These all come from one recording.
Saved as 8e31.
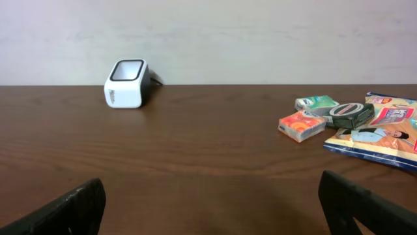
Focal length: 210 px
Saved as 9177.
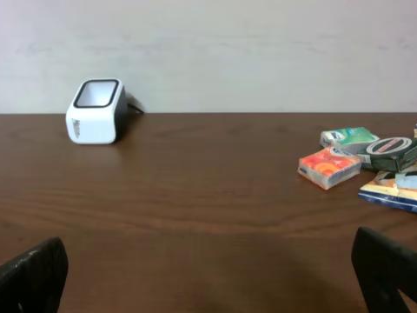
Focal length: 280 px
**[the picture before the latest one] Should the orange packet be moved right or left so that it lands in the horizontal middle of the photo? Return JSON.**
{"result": "left"}

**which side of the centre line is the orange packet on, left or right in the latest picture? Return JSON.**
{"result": "right"}

